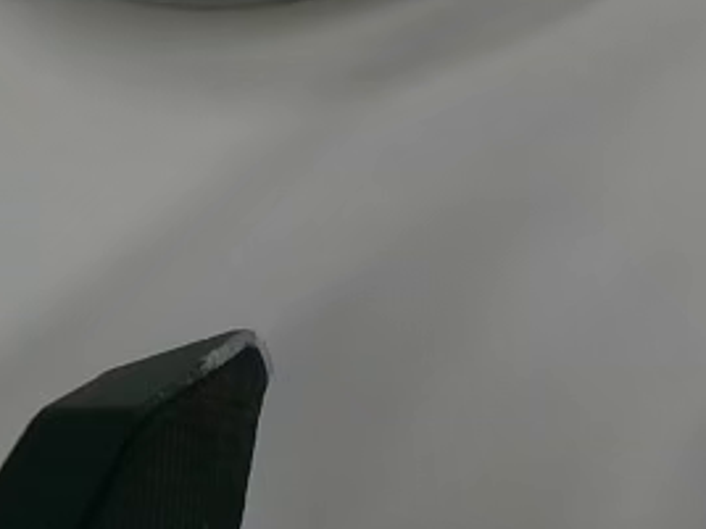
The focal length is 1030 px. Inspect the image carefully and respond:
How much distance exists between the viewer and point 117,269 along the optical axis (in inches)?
6.17

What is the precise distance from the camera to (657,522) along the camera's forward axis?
13.5 centimetres

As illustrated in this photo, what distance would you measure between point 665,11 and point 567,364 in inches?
2.32

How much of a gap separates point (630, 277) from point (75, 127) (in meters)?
0.085

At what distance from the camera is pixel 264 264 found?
0.507ft

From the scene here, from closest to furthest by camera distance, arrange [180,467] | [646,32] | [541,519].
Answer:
[180,467] → [541,519] → [646,32]

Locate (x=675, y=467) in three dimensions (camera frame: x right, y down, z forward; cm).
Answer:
(4.5, 2.8, 13.8)

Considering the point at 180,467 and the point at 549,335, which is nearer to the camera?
the point at 180,467

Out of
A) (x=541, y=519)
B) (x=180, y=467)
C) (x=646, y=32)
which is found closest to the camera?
(x=180, y=467)

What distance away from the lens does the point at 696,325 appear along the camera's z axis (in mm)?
145

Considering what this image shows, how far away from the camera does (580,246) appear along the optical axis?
150 mm

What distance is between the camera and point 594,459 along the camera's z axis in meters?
0.140

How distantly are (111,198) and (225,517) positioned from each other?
0.257ft

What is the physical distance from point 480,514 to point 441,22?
0.075 metres

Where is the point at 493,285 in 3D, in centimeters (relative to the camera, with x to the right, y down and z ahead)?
(2.1, 0.3, 15.0)

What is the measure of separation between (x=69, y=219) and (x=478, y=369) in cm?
6.3

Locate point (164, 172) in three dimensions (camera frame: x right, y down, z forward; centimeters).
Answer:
(-2.7, -1.3, 16.0)

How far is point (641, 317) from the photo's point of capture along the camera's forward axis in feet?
0.480

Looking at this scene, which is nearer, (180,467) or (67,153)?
(180,467)

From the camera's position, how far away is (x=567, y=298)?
14.8cm

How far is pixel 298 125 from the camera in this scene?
0.160 meters

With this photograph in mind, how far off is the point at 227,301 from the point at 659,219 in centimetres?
6.4

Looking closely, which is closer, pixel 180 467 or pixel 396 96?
pixel 180 467
